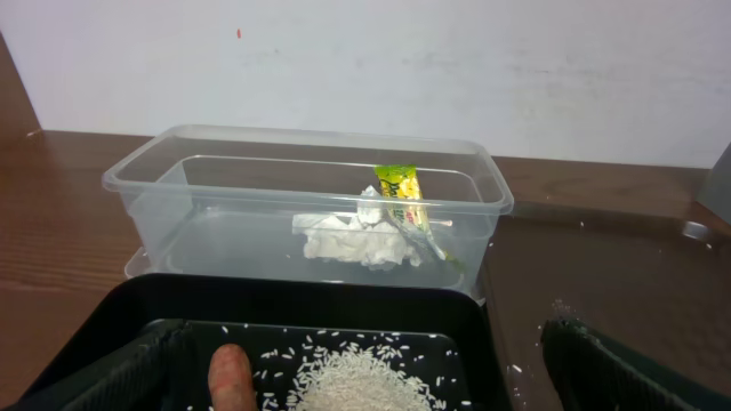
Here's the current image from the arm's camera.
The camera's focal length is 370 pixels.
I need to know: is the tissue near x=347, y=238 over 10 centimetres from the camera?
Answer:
Yep.
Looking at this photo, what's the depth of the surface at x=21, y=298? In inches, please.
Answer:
12.1 inches.
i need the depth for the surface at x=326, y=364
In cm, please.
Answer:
26.6 centimetres.
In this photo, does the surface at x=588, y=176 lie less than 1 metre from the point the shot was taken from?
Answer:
Yep.
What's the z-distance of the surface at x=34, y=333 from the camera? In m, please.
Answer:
0.279 metres.
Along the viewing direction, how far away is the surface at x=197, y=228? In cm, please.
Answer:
29.7 centimetres.
